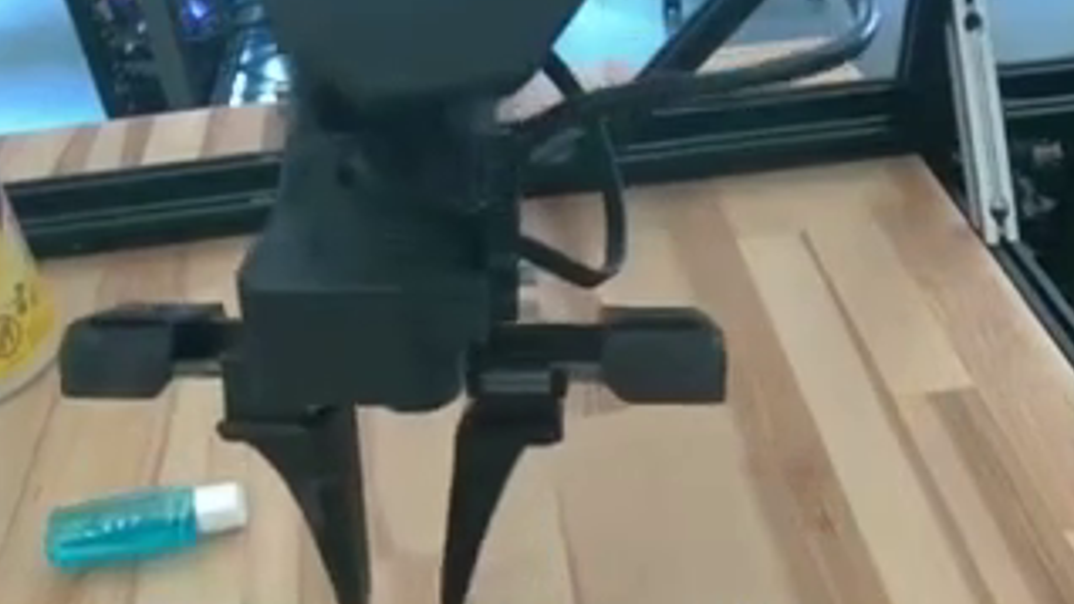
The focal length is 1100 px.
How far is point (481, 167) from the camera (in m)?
0.275
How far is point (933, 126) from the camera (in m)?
0.701
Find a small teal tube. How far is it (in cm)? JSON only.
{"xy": [133, 528], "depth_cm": 51.0}
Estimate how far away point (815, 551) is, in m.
0.491
